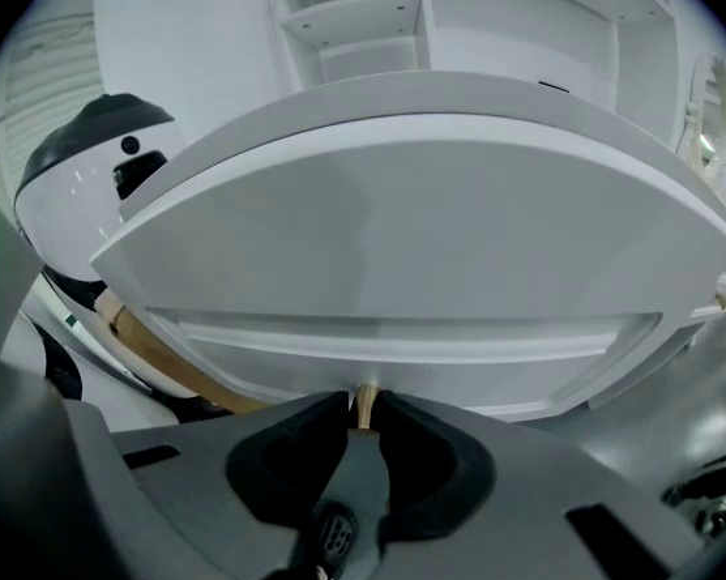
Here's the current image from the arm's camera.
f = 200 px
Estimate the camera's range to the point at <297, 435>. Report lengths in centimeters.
6.2 centimeters or so.
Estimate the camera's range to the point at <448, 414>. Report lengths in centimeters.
7.1 centimeters or so.
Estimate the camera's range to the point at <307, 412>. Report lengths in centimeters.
7.6 centimeters or so.
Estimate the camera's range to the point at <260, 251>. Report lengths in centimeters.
6.4 centimeters or so.
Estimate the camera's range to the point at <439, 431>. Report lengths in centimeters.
5.9 centimeters or so.
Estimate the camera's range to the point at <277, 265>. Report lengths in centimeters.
6.7 centimeters or so.
